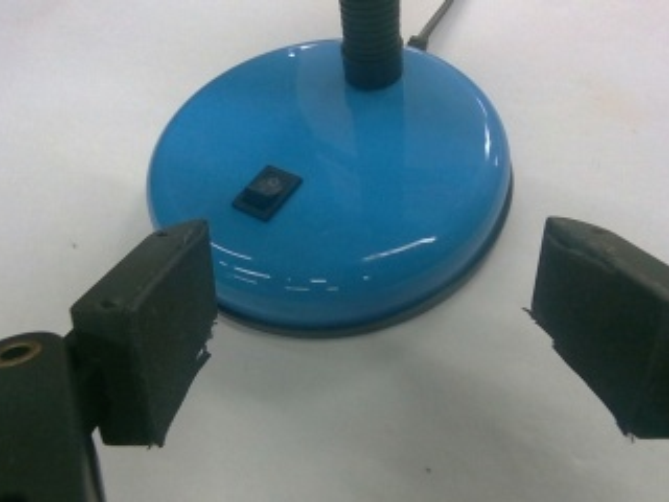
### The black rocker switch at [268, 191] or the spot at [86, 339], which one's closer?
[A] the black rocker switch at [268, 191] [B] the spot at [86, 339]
B

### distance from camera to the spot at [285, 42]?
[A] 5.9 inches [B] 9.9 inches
B

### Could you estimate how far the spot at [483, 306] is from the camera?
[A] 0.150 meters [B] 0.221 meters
A

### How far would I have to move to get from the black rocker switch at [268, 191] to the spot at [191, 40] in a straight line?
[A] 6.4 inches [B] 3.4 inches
A

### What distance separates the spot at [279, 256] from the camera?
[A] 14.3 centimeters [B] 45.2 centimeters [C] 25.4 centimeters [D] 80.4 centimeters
A

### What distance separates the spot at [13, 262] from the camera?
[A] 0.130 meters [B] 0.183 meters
B

